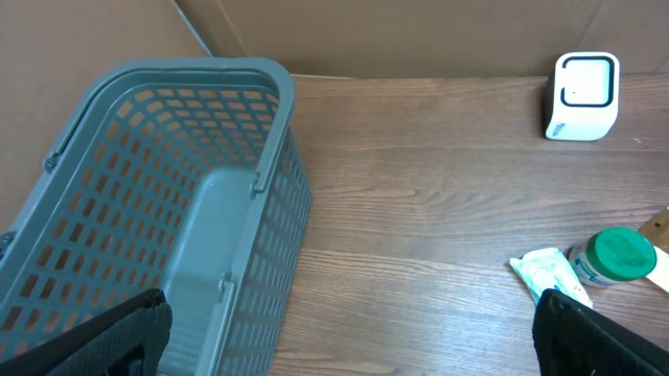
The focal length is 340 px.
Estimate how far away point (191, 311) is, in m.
0.583
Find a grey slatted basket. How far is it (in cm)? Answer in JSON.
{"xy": [165, 208], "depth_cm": 59.0}
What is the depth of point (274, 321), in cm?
49.3
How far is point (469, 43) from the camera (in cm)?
62.3
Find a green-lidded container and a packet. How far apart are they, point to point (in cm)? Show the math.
Green-lidded container: at (614, 259), depth ≈ 41.9 cm
Packet: at (541, 267), depth ≈ 48.7 cm
Difference across the image ≈ 5.6 cm
Depth difference = 48.7 - 41.9 = 6.8 cm
Distance = sqrt(difference across the image^2 + depth difference^2) = sqrt(5.6^2 + 6.8^2) = 8.8 cm
